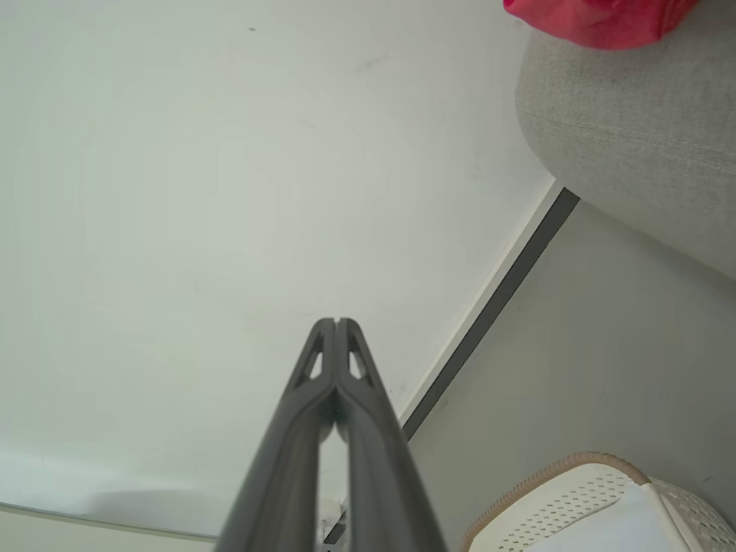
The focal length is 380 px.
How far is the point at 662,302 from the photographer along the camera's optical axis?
1.674 ft

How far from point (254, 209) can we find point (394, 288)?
11.63 inches

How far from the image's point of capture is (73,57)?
48.0 cm

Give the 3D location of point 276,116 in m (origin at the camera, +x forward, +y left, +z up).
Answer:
(0.559, 0.137, 0.236)

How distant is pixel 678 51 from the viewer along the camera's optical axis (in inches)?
7.88

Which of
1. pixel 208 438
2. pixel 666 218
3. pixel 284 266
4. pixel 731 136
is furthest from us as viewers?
pixel 208 438

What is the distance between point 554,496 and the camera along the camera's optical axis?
43.3cm

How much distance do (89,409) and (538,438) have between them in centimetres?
91.9

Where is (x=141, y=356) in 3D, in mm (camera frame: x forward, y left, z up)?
(717, 465, -164)

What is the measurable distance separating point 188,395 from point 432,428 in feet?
1.879

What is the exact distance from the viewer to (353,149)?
1.961ft

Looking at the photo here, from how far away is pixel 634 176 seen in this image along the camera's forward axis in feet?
0.825

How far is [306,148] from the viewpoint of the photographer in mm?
586

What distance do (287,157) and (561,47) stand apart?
0.398m

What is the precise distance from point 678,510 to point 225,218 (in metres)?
0.662

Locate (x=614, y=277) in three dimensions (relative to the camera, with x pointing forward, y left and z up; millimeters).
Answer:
(588, -373, -3)

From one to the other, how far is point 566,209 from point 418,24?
0.398 m

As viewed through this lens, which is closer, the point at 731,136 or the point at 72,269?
the point at 731,136

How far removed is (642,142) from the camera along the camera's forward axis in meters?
0.232

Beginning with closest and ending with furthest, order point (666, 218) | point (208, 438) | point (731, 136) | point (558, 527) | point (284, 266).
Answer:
point (731, 136), point (666, 218), point (558, 527), point (284, 266), point (208, 438)

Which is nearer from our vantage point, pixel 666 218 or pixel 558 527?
pixel 666 218

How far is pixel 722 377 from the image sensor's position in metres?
0.419

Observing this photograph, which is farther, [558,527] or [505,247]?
[505,247]
